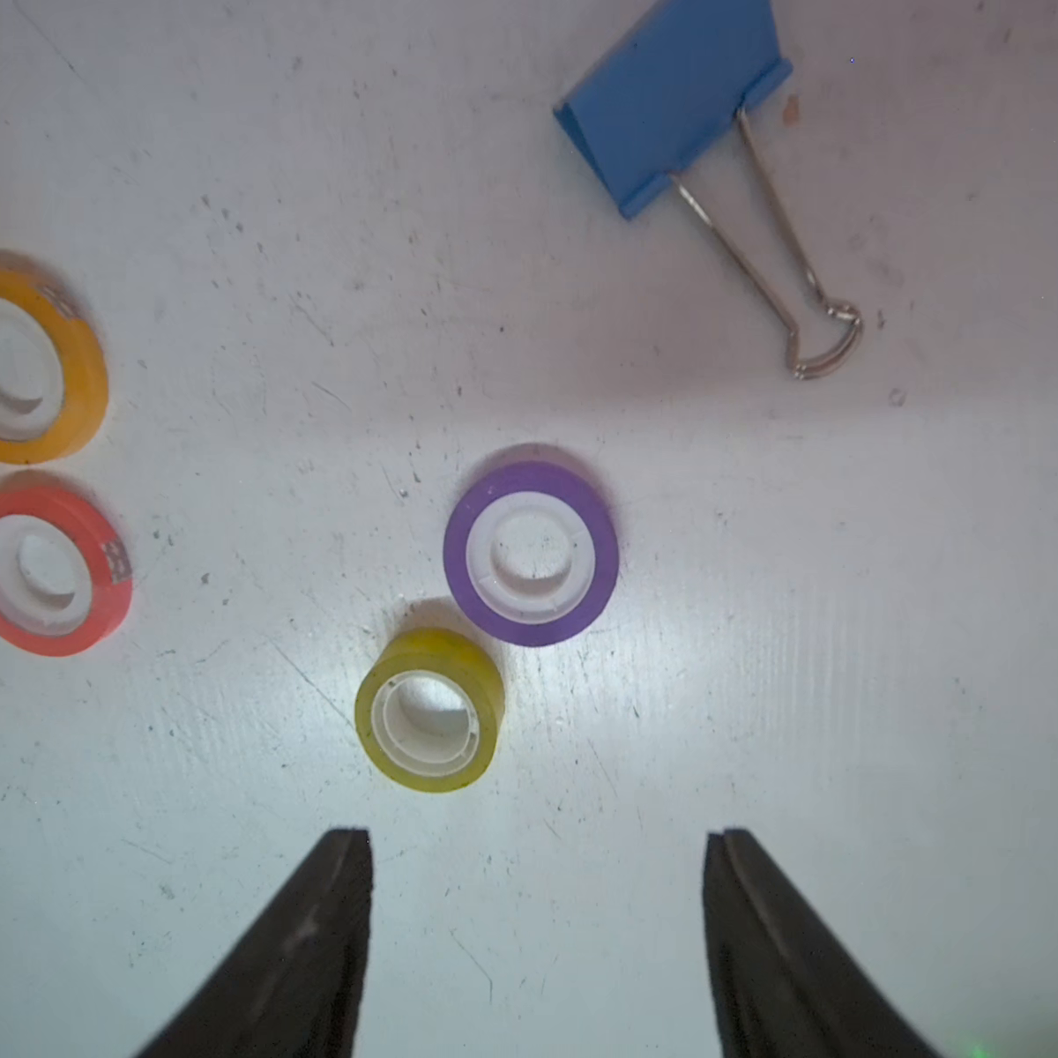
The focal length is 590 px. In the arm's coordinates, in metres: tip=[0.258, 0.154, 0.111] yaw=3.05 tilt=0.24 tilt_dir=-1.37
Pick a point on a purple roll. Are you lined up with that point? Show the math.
Purple roll: pixel (533, 611)
Spot straight below the gripper: (582, 621)
Offset right in the picture ≈ -0.015 m
Offset up in the picture ≈ 0.003 m
Picture right, in the arm's axes = (cos(yaw), sin(yaw)) = (cos(3.05), sin(3.05)) = (-0.996, 0.091)
Picture up, in the arm's axes = (-sin(yaw), cos(yaw)) = (-0.091, -0.996)
Move = offset right · picture right + offset up · picture up = -0.015 · (-0.996, 0.091) + 0.003 · (-0.091, -0.996) = (0.015, -0.004) m
New position = tip + move = (0.258, 0.154) + (0.015, -0.004) = (0.273, 0.150) m
Distance to move = √(0.015² + (-0.004)²) = 0.016 m
Lined up (within 0.02 m)? 0.016 < 0.02, so yes
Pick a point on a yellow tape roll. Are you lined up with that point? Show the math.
Yellow tape roll: pixel (433, 699)
Spot straight below the gripper: (582, 621)
Offset right in the picture ≈ -0.051 m
Offset up in the picture ≈ -0.031 m
Picture right, in the arm's axes = (cos(yaw), sin(yaw)) = (cos(3.05), sin(3.05)) = (-0.996, 0.091)
Picture up, in the arm's axes = (-sin(yaw), cos(yaw)) = (-0.091, -0.996)
Move = offset right · picture right + offset up · picture up = -0.051 · (-0.996, 0.091) + (-0.031) · (-0.091, -0.996) = (0.054, 0.026) m
New position = tip + move = (0.258, 0.154) + (0.054, 0.026) = (0.312, 0.180) m
Distance to move = √(0.054² + 0.026²) = 0.060 m
Lined up (within 0.02 m)? 0.060 ≥ 0.02, so no
